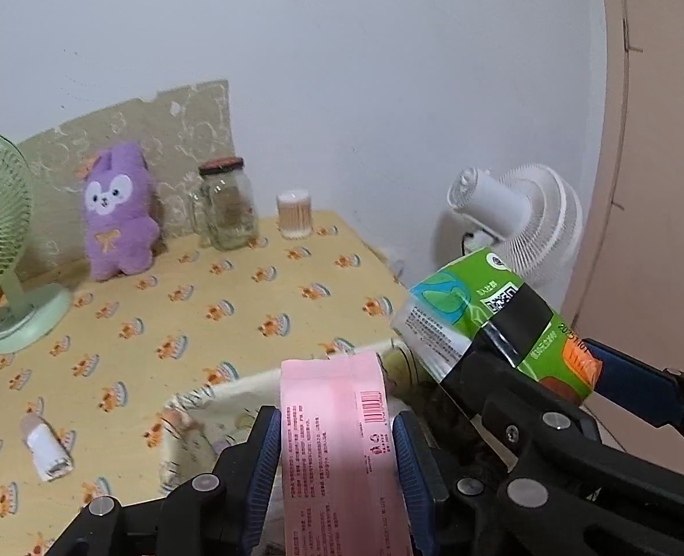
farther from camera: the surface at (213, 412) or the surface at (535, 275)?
the surface at (535, 275)
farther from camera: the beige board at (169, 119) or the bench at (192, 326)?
the beige board
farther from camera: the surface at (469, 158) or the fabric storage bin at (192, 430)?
the surface at (469, 158)
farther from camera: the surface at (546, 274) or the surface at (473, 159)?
the surface at (473, 159)
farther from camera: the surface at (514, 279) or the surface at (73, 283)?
the surface at (73, 283)
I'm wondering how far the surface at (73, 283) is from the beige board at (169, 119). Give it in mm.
333 millimetres
